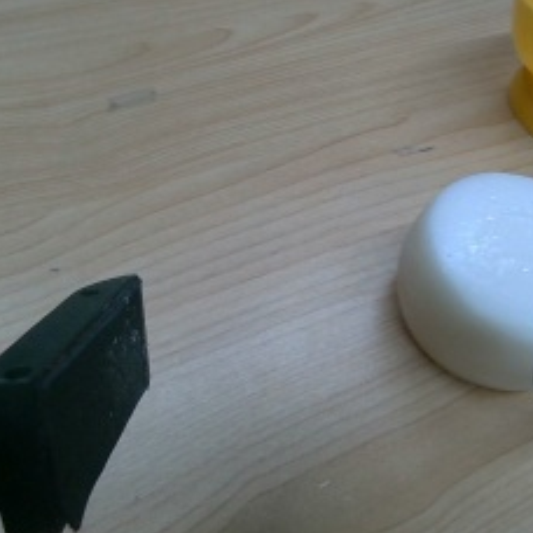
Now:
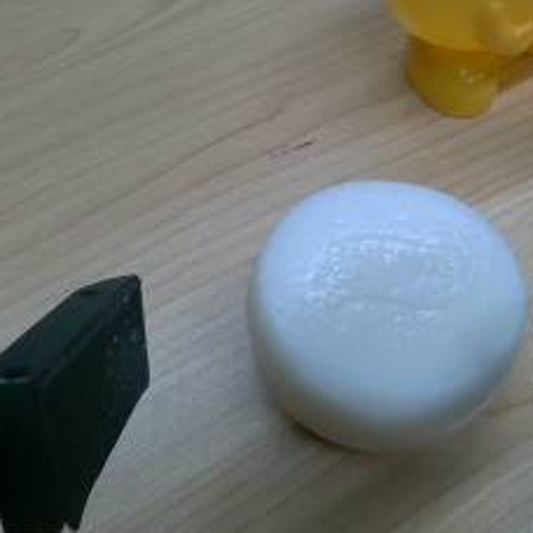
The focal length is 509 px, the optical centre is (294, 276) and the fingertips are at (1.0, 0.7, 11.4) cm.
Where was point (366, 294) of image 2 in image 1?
[517, 253]
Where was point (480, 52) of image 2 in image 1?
out of view
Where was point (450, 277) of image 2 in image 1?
out of view
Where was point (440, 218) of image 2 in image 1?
out of view
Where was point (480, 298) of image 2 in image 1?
out of view
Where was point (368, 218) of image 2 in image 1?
[515, 199]
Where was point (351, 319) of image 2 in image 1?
[506, 268]
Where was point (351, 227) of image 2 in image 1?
[502, 204]
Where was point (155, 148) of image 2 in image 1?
[300, 134]
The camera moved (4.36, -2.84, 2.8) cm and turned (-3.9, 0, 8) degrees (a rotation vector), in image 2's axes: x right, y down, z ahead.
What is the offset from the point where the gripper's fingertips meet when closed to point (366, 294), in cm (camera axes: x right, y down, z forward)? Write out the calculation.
Same point in image 1: (517, 253)
Lens distortion: small
With the camera's turn undone = (517, 253) rotated by (3.9, 0, -8) degrees = (511, 187)
Disparity in x = 511 - 366 = 145 px
Pixels from centre = 511 - 294 = 217 px
Depth = (focal length * move right - pixels from centre * move ahead) / disparity = (509 * 4.36 - 217 * 2.8) / 145 = (2219.24 - 607.6) / 145 = 1611.64 / 145 = 11.1 cm
Right of the camera = (x - centre x) * depth / focal length = (366 - 294) * 11.1 / 509 = 1.6 cm
Down from the camera = (y - centre y) * depth / focal length = (294 - 276) * 11.1 / 509 = 0.4 cm
Offset = (right, down, depth) - fingertips = (1.6, 0.4, 11.1) - (1.0, 0.7, 11.4) = (0.6, -0.3, -0.3) cm
Is that point where the fingertips would close? yes
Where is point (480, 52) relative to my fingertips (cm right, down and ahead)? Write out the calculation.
Same point in image 1: out of view, so can't triangulate
Depth by eye ≈ 17.8 cm
Right of the camera = (x - centre x) * depth / focal length = (480 - 294) * 17.8 / 509 = 6.5 cm
Down from the camera = (y - centre y) * depth / focal length = (52 - 276) * 17.8 / 509 = -7.8 cm
Offset = (right, down, depth) - fingertips = (6.5, -7.8, 17.8) - (1.0, 0.7, 11.4) = (5.5, -8.5, 6.4) cm
Is that point where the fingertips would close? no
